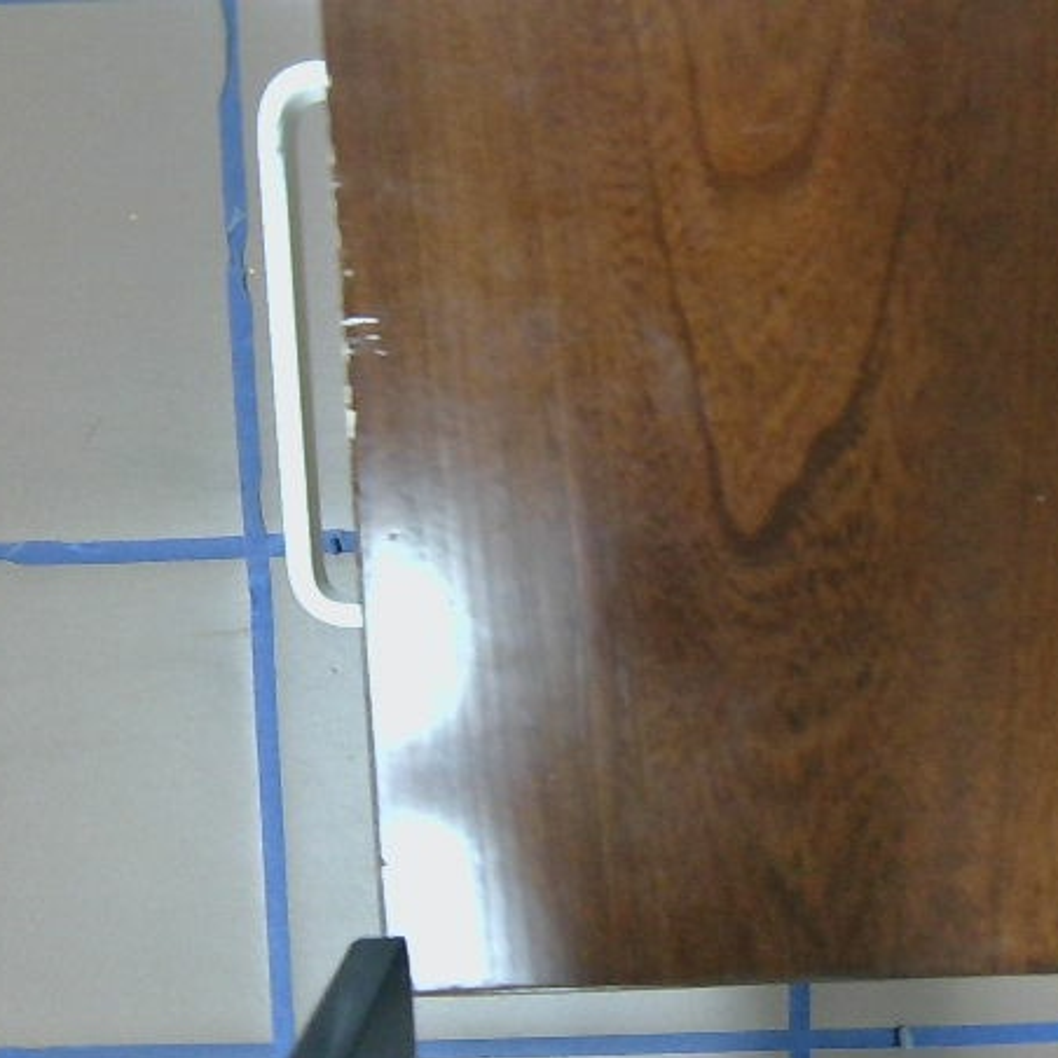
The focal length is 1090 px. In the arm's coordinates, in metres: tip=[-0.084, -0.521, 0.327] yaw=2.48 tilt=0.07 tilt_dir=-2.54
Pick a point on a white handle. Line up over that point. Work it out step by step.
White handle: pixel (298, 87)
Where the gripper would land: (692, 763)
Offset right in the image ≈ -0.109 m
Offset up in the image ≈ 0.191 m
Image right, in the arm's axes = (cos(yaw), sin(yaw)) = (cos(2.48), sin(2.48)) = (-0.789, 0.614)
Image up, in the arm's axes = (-sin(yaw), cos(yaw)) = (-0.614, -0.789)
Move = offset right × image right + offset up × image up = -0.109 × (-0.789, 0.614) + 0.191 × (-0.614, -0.789) = (-0.031, -0.218) m
Target = tip + move = (-0.084, -0.521) + (-0.031, -0.218) = (-0.115, -0.739) m
Distance to move = √((-0.031)² + (-0.218)²) = 0.220 m
Already lined up (within 0.02 m)? 0.220 ≥ 0.02, so no
